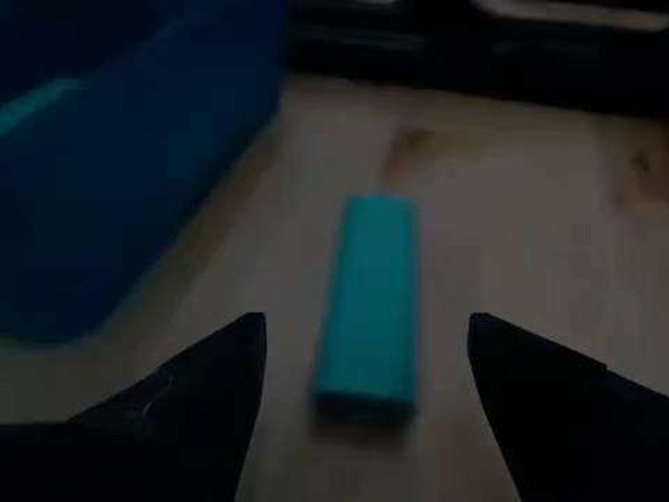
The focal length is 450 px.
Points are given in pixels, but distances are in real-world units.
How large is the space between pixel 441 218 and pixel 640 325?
0.07 m

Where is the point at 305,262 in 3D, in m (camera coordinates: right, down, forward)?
(-0.010, 0.004, 0.159)

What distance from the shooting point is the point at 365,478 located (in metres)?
0.11

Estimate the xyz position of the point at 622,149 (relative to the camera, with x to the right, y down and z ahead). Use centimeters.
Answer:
(13.5, -4.8, 21.3)

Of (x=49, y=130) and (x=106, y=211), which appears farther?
(x=106, y=211)

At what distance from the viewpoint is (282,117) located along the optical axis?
0.23 m

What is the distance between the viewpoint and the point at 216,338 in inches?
3.41

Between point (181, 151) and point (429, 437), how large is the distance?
11.7 cm

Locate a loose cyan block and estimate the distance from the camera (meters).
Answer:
(368, 306), 0.126 meters

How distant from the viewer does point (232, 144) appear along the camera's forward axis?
0.19 meters

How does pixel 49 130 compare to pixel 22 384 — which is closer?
pixel 49 130

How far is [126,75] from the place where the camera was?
11.5 centimetres

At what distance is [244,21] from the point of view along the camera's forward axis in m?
0.17

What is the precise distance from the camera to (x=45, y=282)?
115 mm

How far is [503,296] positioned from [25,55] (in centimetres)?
23.1

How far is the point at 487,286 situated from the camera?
152 millimetres

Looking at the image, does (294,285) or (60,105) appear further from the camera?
(294,285)

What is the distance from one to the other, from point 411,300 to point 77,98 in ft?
0.32
